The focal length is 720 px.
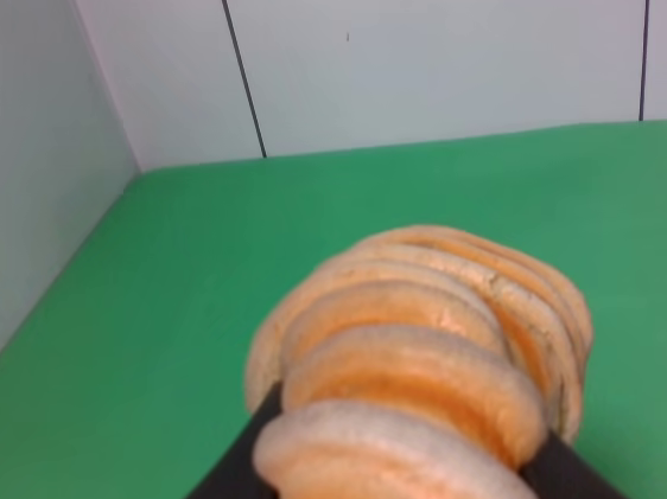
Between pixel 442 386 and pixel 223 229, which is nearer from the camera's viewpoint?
pixel 442 386

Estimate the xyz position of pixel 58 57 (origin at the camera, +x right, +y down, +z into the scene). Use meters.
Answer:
(-0.193, -0.135, 0.520)

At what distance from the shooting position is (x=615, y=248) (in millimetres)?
396

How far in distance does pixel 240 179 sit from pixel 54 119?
0.133 m

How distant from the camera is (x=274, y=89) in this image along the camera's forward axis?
552 millimetres

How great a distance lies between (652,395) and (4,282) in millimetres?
364

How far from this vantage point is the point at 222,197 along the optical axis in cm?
52.7

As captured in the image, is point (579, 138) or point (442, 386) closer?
point (442, 386)

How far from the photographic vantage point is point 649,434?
0.297 meters

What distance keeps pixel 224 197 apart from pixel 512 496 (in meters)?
0.465

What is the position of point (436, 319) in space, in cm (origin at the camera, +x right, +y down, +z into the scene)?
(1.4, 1.0, 9.9)

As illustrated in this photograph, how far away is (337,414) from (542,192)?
1.294 ft

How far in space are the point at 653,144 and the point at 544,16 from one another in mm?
112

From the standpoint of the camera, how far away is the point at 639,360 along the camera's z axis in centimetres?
32.9

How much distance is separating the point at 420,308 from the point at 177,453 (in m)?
0.260

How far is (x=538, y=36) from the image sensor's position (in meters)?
0.493

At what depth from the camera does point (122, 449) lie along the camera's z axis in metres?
0.335

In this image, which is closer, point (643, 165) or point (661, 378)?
point (661, 378)

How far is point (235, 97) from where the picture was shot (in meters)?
0.562

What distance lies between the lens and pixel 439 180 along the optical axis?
484mm

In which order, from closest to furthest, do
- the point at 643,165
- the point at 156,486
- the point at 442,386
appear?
1. the point at 442,386
2. the point at 156,486
3. the point at 643,165

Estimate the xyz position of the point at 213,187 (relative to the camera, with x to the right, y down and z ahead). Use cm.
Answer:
(-9.0, -4.6, 54.0)

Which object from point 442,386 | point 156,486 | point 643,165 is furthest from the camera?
point 643,165
